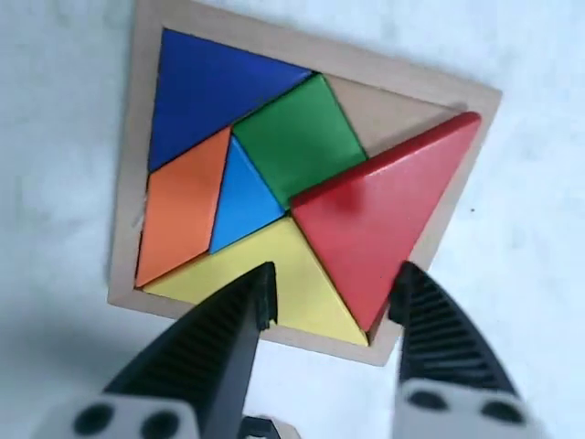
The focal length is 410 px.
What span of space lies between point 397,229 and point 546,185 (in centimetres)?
5.6

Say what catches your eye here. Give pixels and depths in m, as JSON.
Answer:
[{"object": "blue triangle", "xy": [206, 91], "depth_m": 0.141}, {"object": "red triangle", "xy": [378, 209], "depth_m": 0.157}]

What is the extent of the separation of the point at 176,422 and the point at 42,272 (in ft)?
0.442

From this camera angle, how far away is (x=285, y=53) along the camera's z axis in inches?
5.28

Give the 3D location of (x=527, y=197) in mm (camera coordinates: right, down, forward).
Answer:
(90, -6, 157)

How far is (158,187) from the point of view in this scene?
0.156 m

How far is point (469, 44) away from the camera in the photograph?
136mm

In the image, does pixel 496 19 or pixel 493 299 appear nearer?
pixel 496 19

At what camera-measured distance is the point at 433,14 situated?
13.3cm

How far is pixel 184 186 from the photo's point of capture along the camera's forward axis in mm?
156

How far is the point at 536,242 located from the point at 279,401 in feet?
0.442

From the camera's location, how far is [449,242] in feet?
0.540

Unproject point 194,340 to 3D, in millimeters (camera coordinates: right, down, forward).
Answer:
(-22, 29, 96)

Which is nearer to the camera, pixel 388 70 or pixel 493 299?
pixel 388 70

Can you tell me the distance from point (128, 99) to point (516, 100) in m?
0.135

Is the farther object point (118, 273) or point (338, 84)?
point (118, 273)

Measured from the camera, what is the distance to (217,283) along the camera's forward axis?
0.174 m

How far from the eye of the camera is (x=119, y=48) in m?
0.141
